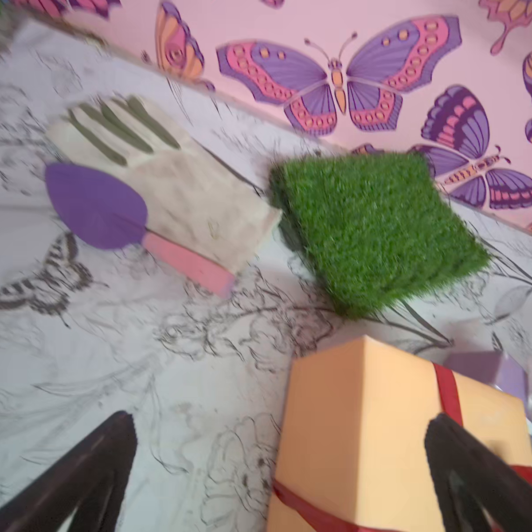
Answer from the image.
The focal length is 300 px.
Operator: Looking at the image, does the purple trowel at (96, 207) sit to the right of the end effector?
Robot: No.
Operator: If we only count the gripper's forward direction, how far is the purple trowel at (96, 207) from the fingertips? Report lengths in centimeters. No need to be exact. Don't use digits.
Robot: Twenty-three centimetres.
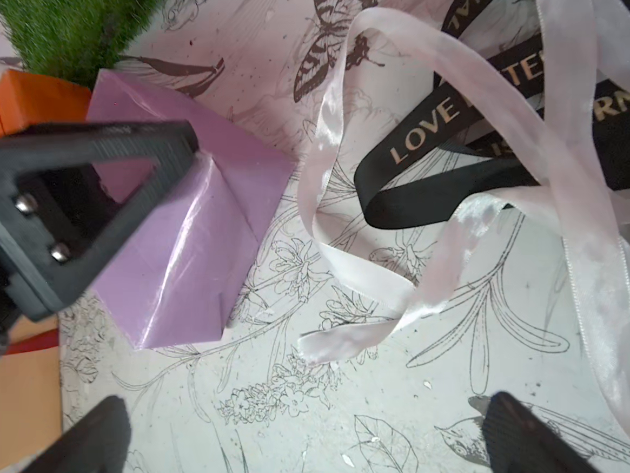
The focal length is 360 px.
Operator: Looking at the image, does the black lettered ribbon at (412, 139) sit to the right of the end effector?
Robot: Yes.
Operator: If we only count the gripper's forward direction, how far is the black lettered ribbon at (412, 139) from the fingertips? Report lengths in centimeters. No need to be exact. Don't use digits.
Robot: Twelve centimetres.
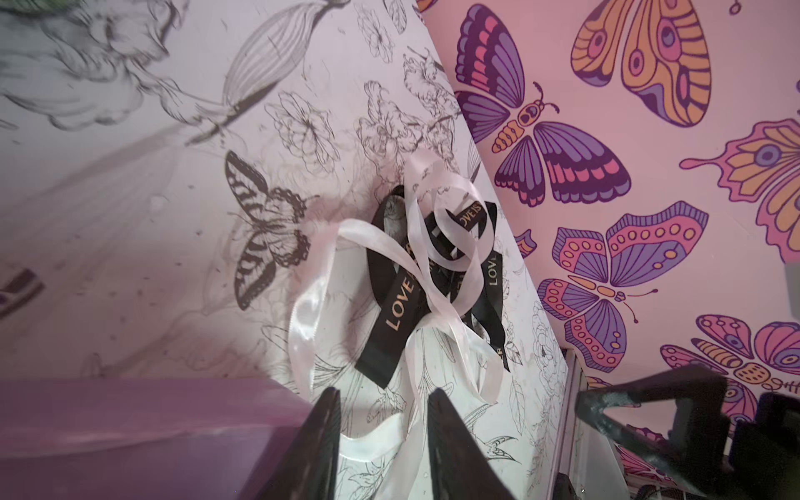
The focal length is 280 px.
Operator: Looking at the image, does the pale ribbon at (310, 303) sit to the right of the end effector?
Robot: No.
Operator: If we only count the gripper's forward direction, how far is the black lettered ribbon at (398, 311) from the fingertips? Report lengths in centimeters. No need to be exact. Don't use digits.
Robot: Ten centimetres.
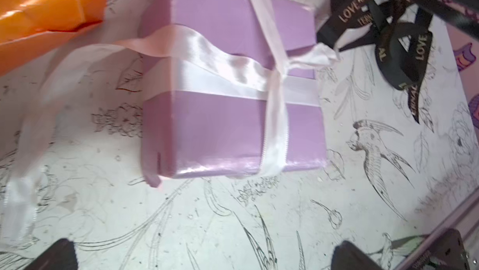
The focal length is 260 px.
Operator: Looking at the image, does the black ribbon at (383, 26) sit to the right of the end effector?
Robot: Yes.
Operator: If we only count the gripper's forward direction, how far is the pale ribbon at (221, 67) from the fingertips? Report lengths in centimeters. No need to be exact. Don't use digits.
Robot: Eleven centimetres.
